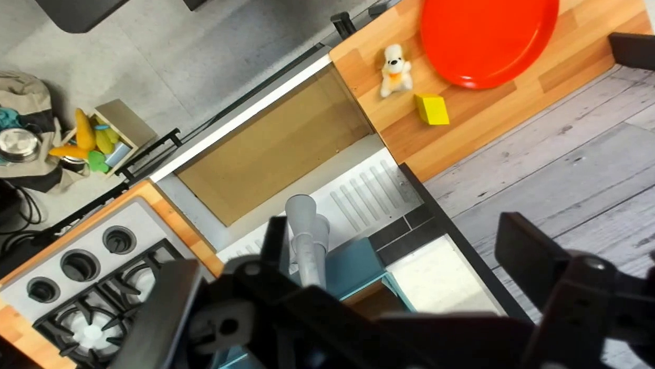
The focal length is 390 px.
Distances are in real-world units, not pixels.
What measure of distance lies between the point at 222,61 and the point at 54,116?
1.504ft

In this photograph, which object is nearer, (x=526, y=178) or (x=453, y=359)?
(x=453, y=359)

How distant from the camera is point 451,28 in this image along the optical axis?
1.650 feet

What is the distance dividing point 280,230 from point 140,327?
0.185 ft

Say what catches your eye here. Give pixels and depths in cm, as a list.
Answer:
- faucet [302,216]: 43.2 cm

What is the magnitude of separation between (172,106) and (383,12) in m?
0.742

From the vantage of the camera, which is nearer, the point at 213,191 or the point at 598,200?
the point at 598,200

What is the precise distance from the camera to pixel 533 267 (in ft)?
0.442

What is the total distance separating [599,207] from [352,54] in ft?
1.104

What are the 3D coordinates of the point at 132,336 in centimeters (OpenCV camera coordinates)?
(-4.3, 3.4, 8.6)

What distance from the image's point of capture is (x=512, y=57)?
52.1 centimetres

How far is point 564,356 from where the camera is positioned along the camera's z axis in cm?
7.5

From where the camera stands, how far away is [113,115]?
3.213 feet

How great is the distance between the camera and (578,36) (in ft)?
1.723

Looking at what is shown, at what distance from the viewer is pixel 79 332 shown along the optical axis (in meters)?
0.639

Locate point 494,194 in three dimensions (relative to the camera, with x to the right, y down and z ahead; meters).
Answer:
(0.207, 0.013, 0.477)

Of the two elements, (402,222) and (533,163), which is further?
(402,222)

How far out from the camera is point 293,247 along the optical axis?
42.3 centimetres
